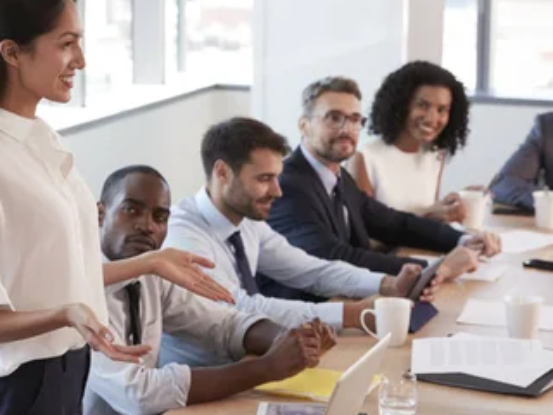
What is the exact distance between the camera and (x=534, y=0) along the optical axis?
8.81 meters

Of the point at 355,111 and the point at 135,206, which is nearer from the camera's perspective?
the point at 135,206

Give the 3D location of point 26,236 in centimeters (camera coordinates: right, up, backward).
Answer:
(-47, -5, -267)

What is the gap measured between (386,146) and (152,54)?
12.2 ft

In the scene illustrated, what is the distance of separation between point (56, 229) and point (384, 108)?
2910mm

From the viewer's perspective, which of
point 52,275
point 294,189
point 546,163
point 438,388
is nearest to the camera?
point 52,275

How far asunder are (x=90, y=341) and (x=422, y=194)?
10.3 ft

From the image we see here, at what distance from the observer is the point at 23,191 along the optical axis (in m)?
2.66

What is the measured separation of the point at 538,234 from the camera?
16.7 ft

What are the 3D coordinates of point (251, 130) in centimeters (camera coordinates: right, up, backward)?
(-7, 21, -401)

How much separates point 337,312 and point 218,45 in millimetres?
5925

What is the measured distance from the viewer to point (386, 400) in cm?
307

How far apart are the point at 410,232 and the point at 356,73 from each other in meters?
2.89

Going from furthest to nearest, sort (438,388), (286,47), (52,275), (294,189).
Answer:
1. (286,47)
2. (294,189)
3. (438,388)
4. (52,275)

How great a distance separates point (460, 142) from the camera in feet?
18.7

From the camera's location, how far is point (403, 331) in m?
3.60

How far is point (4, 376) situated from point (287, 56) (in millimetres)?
5330

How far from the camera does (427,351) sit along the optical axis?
137 inches

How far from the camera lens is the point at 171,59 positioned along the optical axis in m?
9.29

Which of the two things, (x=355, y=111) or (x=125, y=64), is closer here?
(x=355, y=111)

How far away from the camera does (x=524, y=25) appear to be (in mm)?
8853

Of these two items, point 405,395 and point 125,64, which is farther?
point 125,64

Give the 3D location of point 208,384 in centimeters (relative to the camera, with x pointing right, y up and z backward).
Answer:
(-15, -39, -313)
